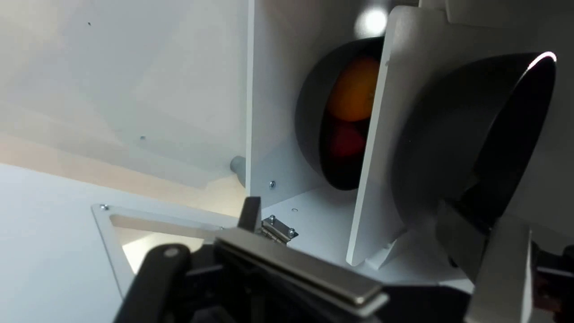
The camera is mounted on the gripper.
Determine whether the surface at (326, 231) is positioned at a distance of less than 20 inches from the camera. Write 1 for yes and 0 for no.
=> 1
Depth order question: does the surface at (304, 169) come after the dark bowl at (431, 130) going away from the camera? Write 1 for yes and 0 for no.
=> 1
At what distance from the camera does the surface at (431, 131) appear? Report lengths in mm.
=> 224
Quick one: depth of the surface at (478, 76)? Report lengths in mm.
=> 219
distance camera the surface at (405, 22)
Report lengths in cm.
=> 21.1
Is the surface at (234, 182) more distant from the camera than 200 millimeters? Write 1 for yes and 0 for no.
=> 1
